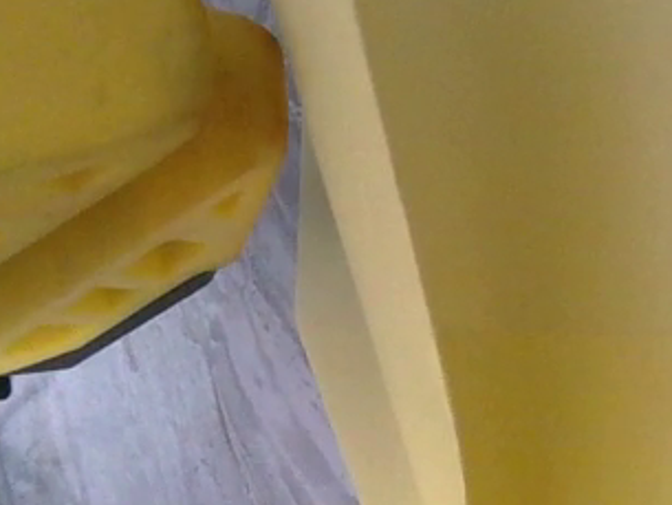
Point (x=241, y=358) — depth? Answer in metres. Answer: About 0.194 m.
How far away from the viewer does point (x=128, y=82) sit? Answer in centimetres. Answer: About 8.3 cm.
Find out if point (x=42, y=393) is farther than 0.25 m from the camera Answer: Yep.
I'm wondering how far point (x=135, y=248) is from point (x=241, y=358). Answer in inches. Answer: About 3.5 in.
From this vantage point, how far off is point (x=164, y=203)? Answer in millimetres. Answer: About 103 mm.
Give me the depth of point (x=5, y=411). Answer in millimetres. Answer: About 605 mm.
